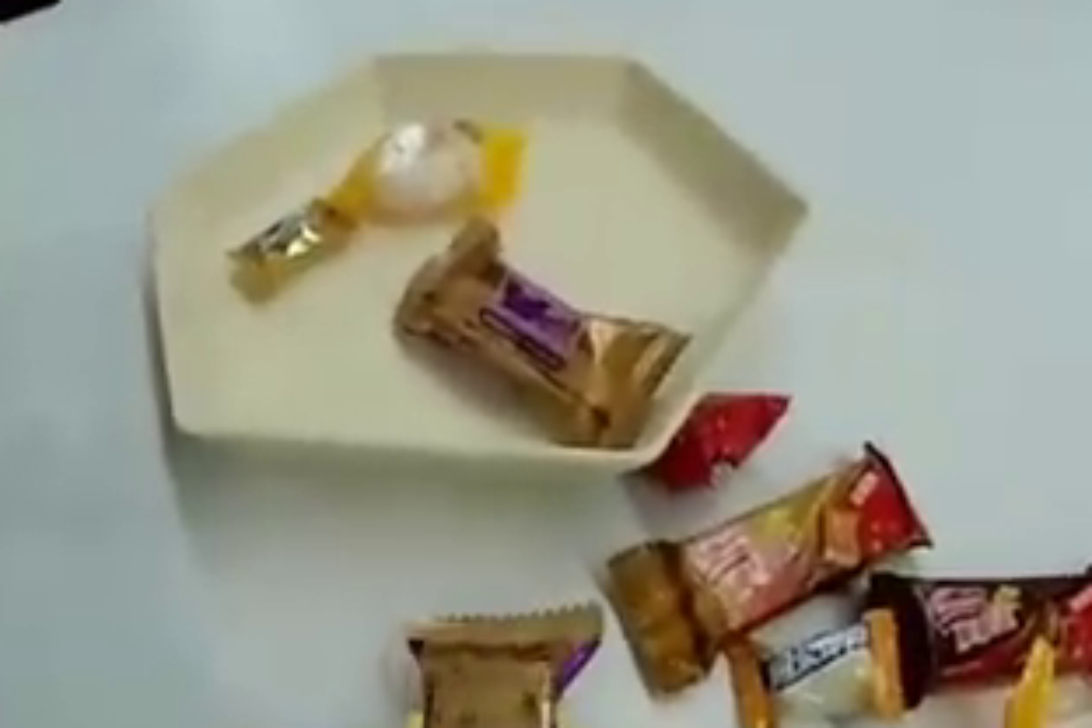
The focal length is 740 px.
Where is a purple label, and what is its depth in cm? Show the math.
Position in the image: (526, 313)
Endpoints: (499, 297), (572, 346)
Size in pixels = √((572 − 499)² + (346 − 297)²) = 88 px
Real size ≈ 2.4 cm
Distance from the camera = focal length × real size / size in pixels = 740 × 2.4 / 88 = 20.2 cm
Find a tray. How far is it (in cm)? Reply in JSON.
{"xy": [642, 215], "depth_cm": 25.2}
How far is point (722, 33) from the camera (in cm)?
35.9
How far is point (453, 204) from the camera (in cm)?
24.8
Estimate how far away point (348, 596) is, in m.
0.18
